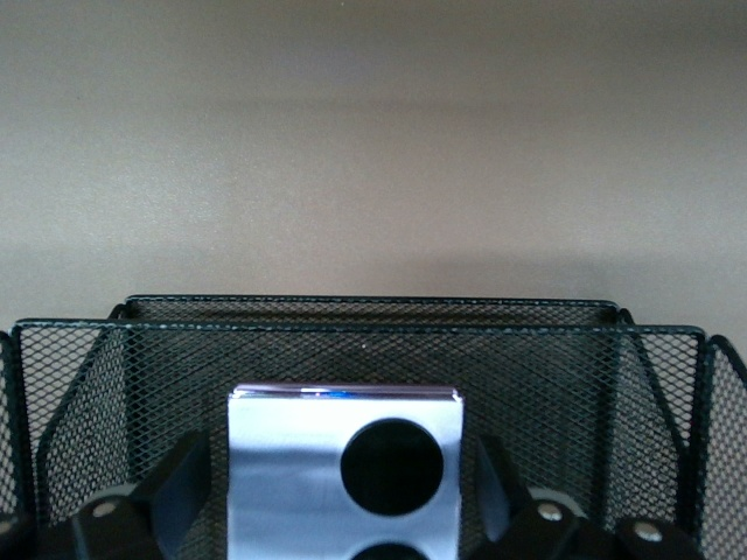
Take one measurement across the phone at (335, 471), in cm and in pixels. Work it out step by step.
Real size ≈ 7.2 cm
Edges: (229, 471), (460, 471)
Size in the image = 460 - 229 = 231 px
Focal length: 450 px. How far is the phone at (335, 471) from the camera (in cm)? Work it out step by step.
Distance = focal length * real size / size in the image = 450 * 7.2 / 231 = 14.0 cm
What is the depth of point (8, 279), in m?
0.223
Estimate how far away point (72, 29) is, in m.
0.212
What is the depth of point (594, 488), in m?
0.227
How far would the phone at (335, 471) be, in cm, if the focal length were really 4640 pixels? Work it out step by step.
Distance = focal length * real size / size in the image = 4640 * 7.2 / 231 = 144.6 cm
